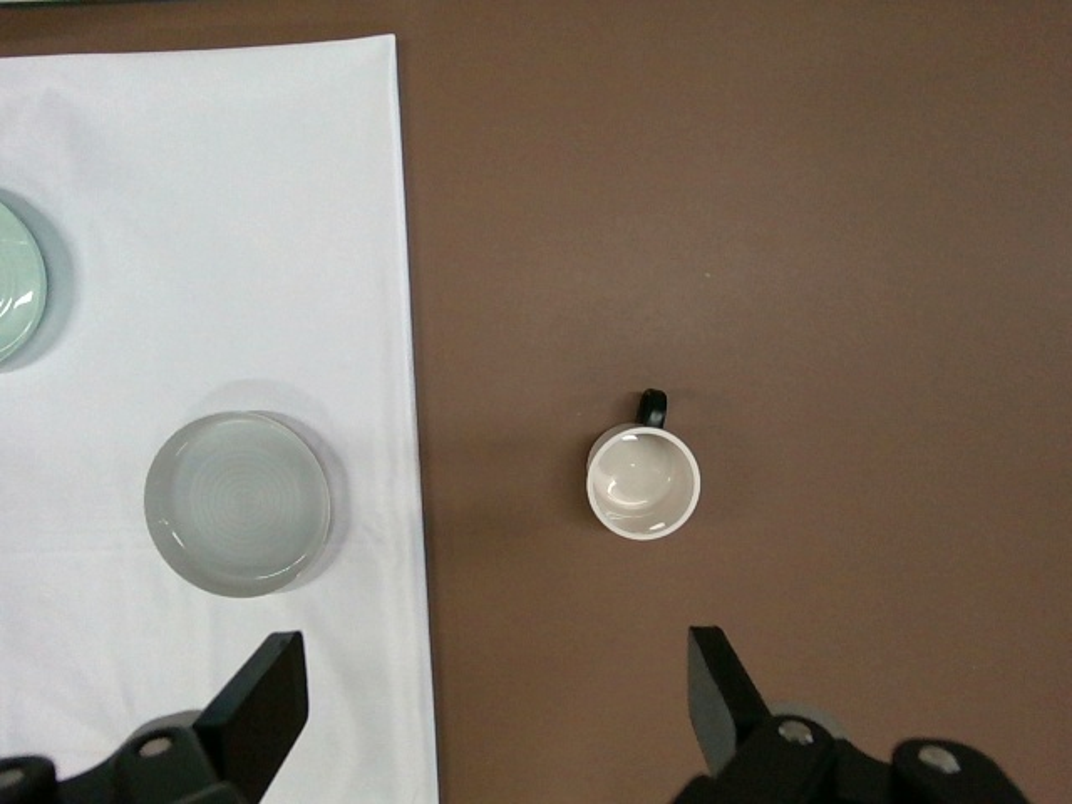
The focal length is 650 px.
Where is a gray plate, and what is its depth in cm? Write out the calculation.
Pixel: (238, 501)
Endpoints: (144, 505), (330, 505)
Span in pixels = 330 - 144 = 186 px
True span ≈ 18.6 cm
Depth = focal length * true span / span in pixels = 650 * 18.6 / 186 = 65.0 cm
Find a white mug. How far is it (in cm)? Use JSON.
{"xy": [644, 484], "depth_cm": 62.8}
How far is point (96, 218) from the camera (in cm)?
63.0
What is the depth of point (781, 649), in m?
0.640
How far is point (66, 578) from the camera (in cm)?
66.0
